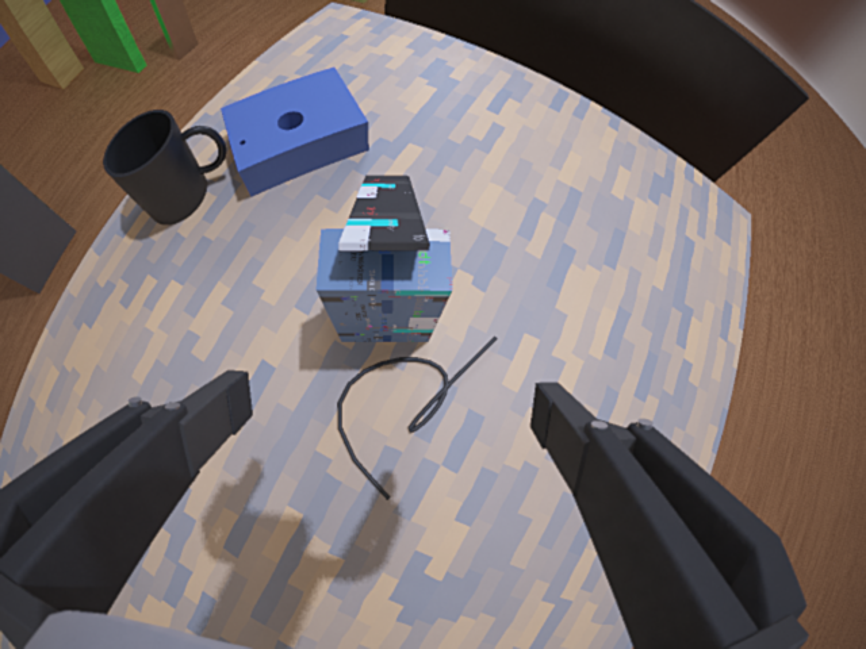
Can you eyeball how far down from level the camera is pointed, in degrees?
74
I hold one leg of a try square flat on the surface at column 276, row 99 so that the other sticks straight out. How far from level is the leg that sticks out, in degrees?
90
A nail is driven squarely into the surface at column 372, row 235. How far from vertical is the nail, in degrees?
44
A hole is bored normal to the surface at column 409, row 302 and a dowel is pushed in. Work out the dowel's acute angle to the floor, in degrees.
0
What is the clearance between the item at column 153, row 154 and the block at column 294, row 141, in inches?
0.2
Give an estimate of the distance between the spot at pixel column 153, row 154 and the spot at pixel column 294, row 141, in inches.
7.2
